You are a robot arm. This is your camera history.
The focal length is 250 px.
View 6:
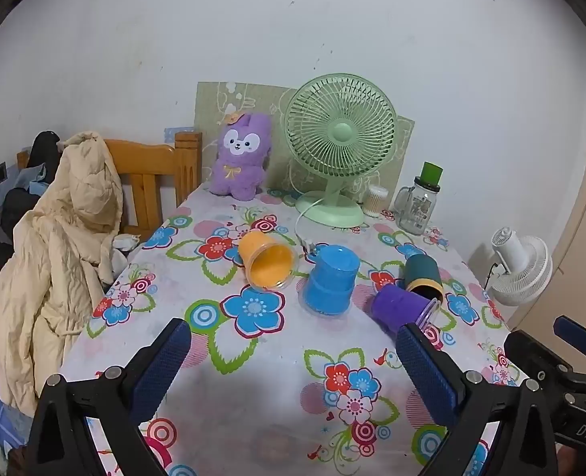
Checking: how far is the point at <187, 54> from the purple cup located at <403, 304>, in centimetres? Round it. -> Roughly 74 centimetres
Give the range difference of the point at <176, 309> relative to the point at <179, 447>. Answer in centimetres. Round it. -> Roughly 14 centimetres
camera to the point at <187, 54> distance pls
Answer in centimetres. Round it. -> Roughly 48 centimetres
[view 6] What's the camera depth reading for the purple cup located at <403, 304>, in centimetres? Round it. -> Roughly 28 centimetres
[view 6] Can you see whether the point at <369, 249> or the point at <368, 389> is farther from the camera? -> The point at <369, 249>
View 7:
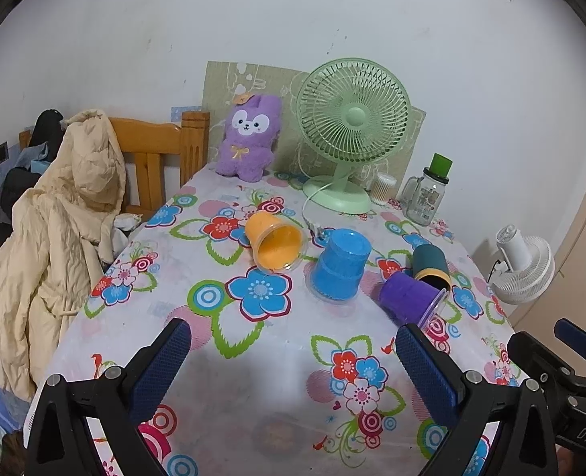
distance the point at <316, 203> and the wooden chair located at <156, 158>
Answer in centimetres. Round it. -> Roughly 47 centimetres
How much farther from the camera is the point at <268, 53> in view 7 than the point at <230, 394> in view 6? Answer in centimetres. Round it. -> 28 centimetres
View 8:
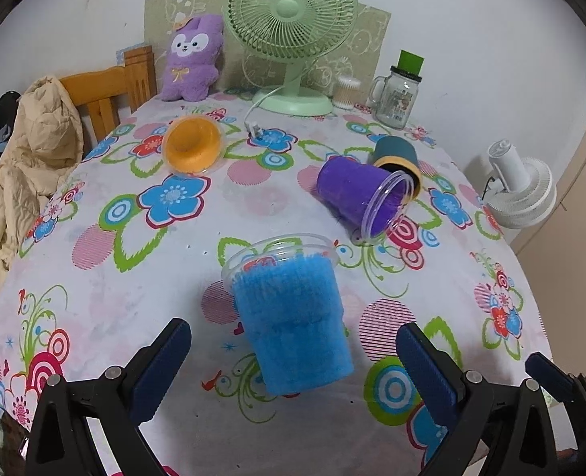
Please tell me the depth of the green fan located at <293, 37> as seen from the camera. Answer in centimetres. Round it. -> Roughly 30 centimetres
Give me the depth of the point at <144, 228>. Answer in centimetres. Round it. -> Roughly 21 centimetres
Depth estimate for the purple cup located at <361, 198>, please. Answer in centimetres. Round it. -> Roughly 20 centimetres
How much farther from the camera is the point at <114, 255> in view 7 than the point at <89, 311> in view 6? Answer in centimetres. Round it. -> 17 centimetres
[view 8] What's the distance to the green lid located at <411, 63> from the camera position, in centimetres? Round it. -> Roughly 37 centimetres
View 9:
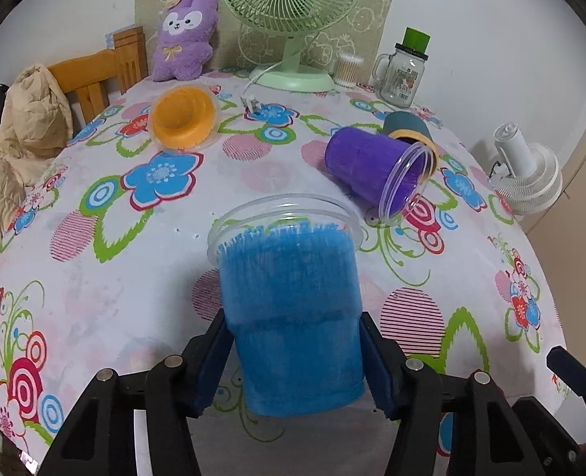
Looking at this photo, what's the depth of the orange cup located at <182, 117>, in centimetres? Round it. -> Roughly 25 centimetres
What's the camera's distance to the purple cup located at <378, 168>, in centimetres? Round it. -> Roughly 17 centimetres
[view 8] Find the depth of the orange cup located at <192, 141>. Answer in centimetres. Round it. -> Roughly 29 centimetres
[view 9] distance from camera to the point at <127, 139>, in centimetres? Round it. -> Roughly 25 centimetres
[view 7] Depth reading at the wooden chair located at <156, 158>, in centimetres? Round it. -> Roughly 61 centimetres
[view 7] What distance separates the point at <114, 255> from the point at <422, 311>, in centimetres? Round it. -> Roughly 61 centimetres
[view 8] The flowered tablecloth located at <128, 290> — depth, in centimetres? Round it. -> Roughly 17 centimetres
